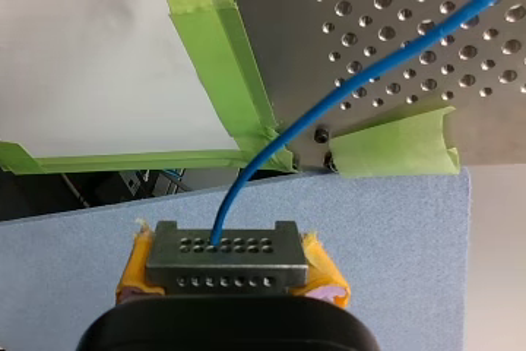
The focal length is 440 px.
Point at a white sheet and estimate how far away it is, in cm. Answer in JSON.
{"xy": [78, 68], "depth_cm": 34.0}
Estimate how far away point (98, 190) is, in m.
0.854
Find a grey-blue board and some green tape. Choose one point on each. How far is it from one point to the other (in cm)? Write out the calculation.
Grey-blue board: pixel (21, 275), depth ≈ 50.3 cm
Green tape: pixel (398, 148), depth ≈ 30.0 cm
Offset across the image ≈ 36.9 cm
Depth offset = 50.3 - 30.0 = 20.3 cm
Total distance = √(offset across the image² + depth offset²) = √(36.9² + 20.3²) = 42.1 cm
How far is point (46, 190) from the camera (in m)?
0.756
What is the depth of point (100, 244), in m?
0.447
